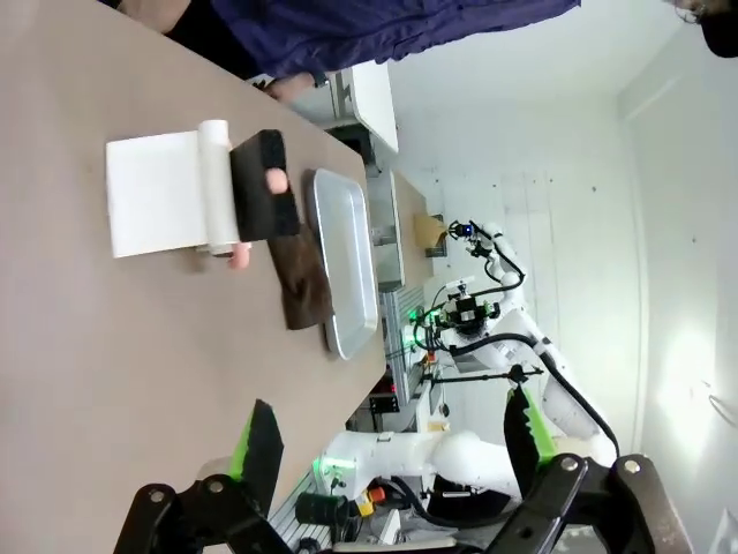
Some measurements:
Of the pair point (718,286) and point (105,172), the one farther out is point (718,286).
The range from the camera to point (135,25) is 12.0 in.
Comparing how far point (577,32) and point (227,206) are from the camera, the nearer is point (227,206).
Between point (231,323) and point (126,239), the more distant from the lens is point (231,323).
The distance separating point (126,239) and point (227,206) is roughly 3.7 in.
